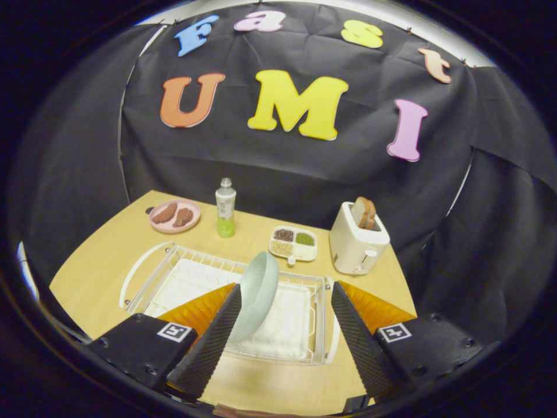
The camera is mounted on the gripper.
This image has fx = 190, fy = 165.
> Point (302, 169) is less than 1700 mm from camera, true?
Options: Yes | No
Yes
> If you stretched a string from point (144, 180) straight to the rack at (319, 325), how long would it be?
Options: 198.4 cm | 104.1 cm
104.1 cm
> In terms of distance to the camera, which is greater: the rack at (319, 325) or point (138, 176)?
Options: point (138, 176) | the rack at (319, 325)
point (138, 176)
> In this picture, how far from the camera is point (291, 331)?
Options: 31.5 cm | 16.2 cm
31.5 cm
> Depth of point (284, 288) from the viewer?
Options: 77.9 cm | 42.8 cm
42.8 cm
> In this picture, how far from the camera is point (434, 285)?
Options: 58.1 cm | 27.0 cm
58.1 cm
